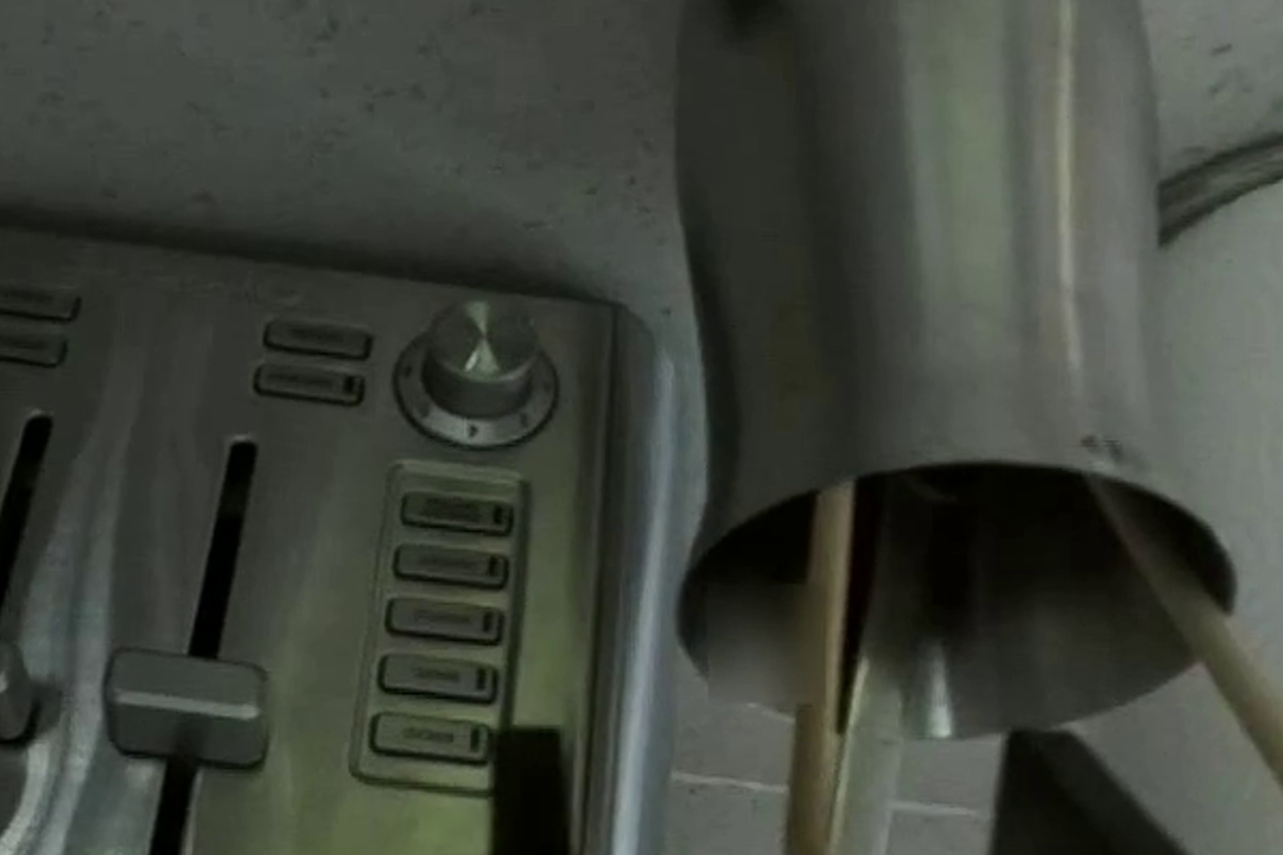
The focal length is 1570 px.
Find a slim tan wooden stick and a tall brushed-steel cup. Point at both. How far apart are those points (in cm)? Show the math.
Slim tan wooden stick: pixel (828, 558), depth ≈ 25.0 cm
Tall brushed-steel cup: pixel (914, 39), depth ≈ 26.2 cm
Offset in the image plane ≈ 8.9 cm
Depth offset = 26.2 - 25.0 = 1.2 cm
Distance = sqrt(offset in the image plane^2 + depth offset^2) = sqrt(8.9^2 + 1.2^2) = 9.0 cm
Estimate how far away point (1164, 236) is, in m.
0.362
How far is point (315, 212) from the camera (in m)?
0.387
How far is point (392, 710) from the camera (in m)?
0.330
